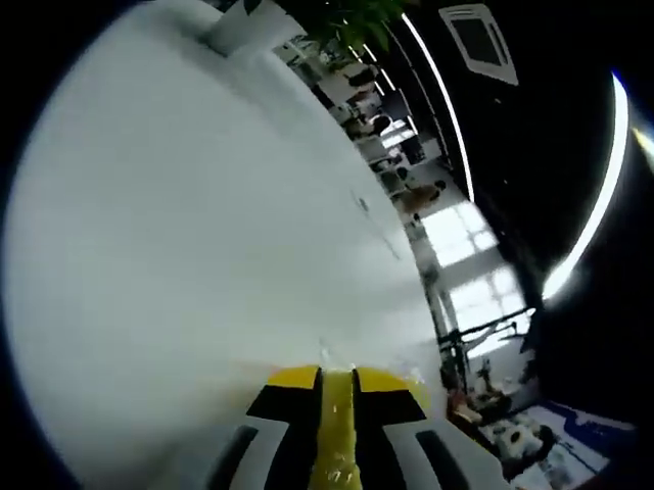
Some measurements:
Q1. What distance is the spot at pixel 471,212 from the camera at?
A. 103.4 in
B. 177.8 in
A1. B

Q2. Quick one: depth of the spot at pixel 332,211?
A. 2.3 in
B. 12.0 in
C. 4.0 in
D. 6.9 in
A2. B

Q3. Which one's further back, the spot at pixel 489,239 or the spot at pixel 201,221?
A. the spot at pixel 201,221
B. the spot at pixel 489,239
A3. B

